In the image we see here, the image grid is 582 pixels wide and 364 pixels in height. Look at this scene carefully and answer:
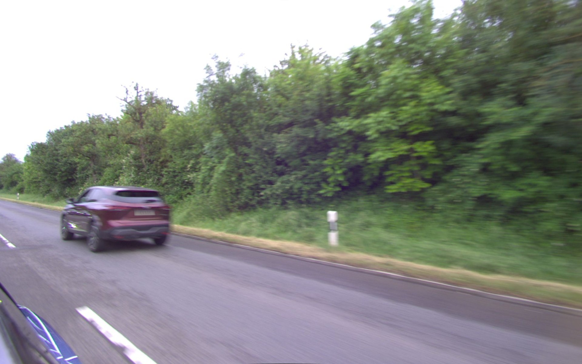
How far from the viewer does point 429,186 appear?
1038 cm

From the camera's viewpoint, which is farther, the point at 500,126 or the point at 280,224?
the point at 280,224

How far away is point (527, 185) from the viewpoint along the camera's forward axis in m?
8.37

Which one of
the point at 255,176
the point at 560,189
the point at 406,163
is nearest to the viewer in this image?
the point at 560,189

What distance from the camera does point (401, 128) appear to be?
1079 centimetres

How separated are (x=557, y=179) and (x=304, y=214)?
7659 mm

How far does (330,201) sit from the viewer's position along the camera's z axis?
41.4 ft

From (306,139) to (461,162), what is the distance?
18.3ft

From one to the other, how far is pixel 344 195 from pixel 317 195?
1145mm

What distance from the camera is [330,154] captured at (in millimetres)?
11888

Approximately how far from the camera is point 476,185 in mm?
8617

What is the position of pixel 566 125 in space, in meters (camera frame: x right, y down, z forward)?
(6.60, -1.27, 7.12)

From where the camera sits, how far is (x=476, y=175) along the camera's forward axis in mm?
8670

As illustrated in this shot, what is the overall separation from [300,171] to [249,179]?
288 centimetres

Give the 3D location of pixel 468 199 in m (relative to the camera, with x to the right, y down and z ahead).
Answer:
(5.47, 0.53, 9.07)

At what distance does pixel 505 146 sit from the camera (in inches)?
316

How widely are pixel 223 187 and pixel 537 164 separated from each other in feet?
36.7

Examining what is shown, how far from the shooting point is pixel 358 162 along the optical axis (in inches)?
515

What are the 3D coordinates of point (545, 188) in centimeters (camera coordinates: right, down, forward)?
(651, 19, 760)

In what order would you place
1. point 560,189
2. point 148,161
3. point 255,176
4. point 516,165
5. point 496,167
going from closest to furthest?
point 560,189
point 516,165
point 496,167
point 255,176
point 148,161

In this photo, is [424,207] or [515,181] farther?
[424,207]

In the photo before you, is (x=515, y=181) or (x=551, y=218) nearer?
(x=551, y=218)

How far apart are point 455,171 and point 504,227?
295 centimetres
